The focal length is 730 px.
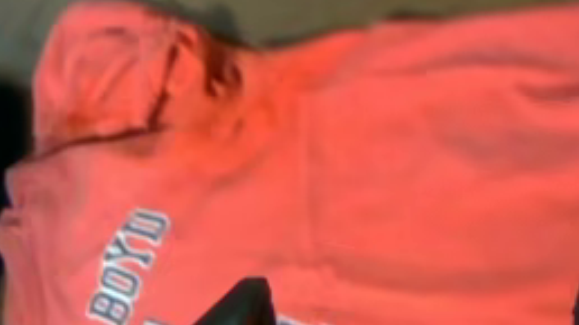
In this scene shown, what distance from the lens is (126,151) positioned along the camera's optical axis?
1.782 ft

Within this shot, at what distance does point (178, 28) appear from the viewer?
1.607 feet

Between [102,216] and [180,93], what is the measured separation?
12.1cm

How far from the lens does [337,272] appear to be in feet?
1.338

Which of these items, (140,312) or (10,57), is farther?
(10,57)

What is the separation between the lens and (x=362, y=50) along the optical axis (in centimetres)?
41.0

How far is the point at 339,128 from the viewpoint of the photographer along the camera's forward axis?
1.364 ft

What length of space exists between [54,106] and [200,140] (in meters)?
0.154

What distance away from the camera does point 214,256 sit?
0.478 m

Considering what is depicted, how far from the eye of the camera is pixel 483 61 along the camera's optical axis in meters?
0.354

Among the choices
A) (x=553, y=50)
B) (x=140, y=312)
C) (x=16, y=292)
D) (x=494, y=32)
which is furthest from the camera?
(x=16, y=292)

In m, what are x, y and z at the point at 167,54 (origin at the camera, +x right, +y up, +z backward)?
(-0.079, 0.072, -0.498)

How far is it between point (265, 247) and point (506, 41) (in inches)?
7.48

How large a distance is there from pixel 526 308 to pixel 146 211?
0.932 feet

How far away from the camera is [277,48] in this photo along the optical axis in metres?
0.458

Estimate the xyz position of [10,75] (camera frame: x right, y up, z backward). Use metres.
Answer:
(-0.240, 0.080, -0.685)

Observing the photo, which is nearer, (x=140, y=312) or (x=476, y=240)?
(x=476, y=240)

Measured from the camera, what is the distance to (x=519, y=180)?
33.6 centimetres

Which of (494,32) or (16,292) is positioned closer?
(494,32)

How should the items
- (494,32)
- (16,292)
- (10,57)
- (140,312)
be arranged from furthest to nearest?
(10,57) > (16,292) > (140,312) > (494,32)

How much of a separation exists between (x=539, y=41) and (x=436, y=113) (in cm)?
6.6

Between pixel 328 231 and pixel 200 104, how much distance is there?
0.128 m

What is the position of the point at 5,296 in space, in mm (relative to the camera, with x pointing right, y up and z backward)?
(-219, -103, -642)
